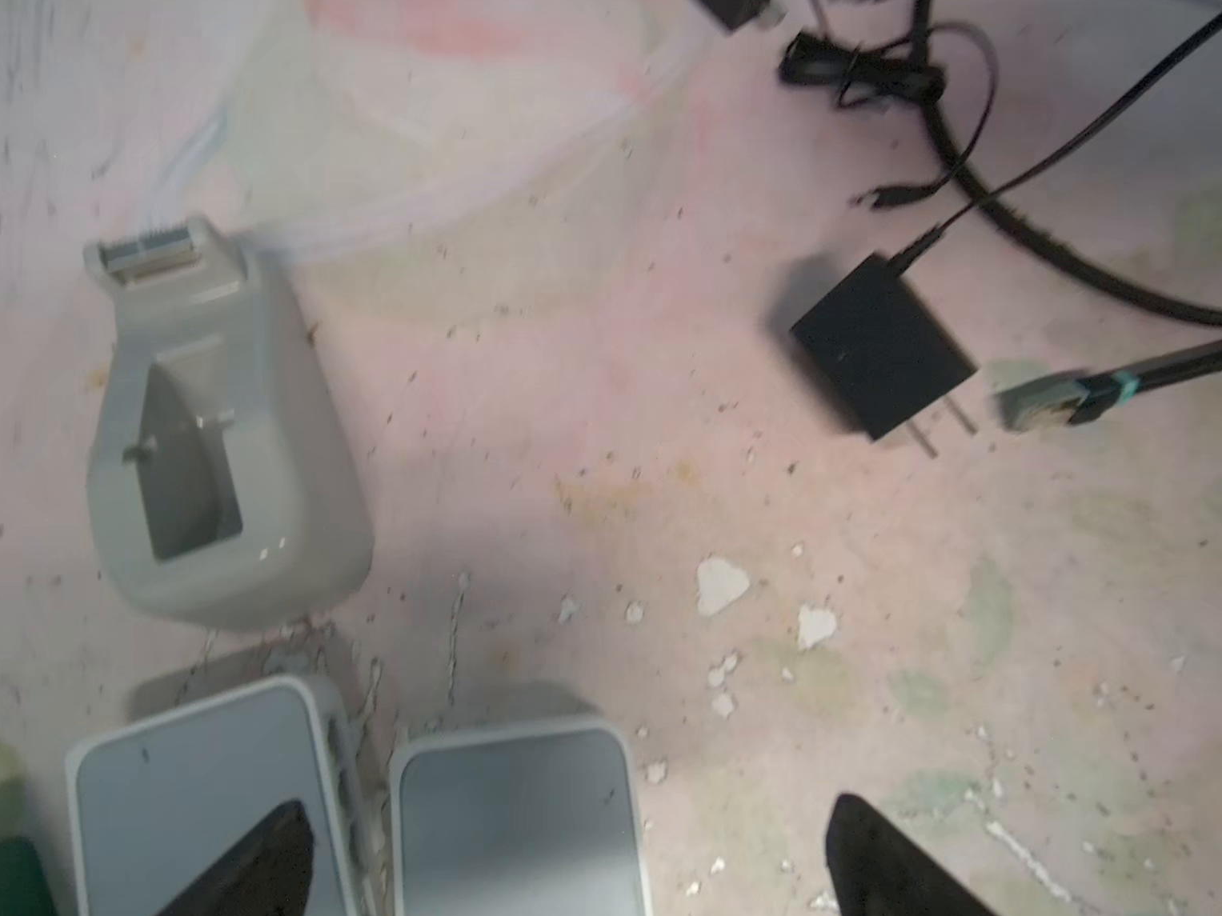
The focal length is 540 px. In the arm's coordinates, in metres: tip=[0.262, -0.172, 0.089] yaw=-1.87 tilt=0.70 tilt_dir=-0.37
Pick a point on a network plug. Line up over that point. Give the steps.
Network plug: at (1040, 406)
Spot straight below the gripper: (548, 754)
Offset right in the image ~ 0.184 m
Offset up in the image ~ 0.107 m
Image right, in the arm's axes = (cos(yaw), sin(yaw)) = (cos(-1.87), sin(-1.87)) = (-0.295, -0.956)
Image up, in the arm's axes = (-sin(yaw), cos(yaw)) = (0.956, -0.295)
Move = offset right * image right + offset up * image up = 0.184 * (-0.295, -0.956) + 0.107 * (0.956, -0.295) = (0.048, -0.207) m
Target = tip + move = (0.262, -0.172) + (0.048, -0.207) = (0.310, -0.379) m
Length of the move = sqrt(0.048**2 + (-0.207)**2) = 0.212 m
Lined up before the move (within 0.02 m)? 0.212 >= 0.02, so no
